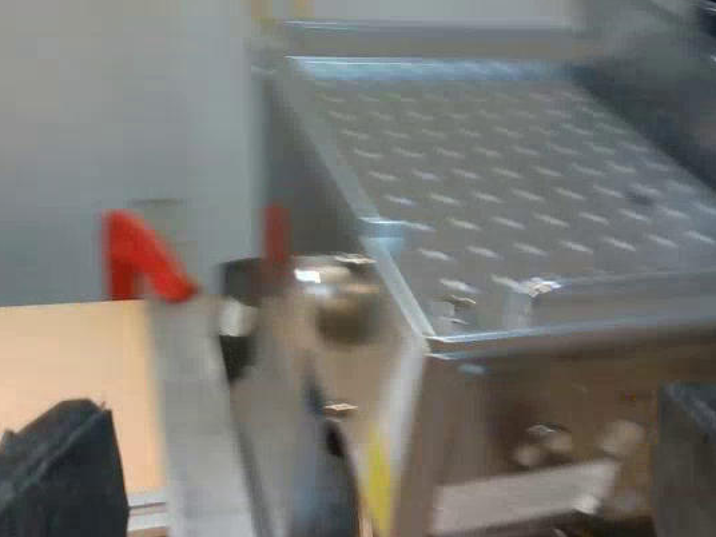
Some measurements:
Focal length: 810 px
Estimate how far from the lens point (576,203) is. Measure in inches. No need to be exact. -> About 12 inches
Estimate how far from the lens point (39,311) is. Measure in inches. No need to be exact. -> About 28 inches
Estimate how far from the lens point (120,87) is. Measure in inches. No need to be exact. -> About 30 inches
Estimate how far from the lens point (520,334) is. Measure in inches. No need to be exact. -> About 10 inches
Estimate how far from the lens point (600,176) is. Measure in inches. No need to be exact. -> About 13 inches
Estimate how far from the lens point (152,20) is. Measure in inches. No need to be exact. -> About 29 inches
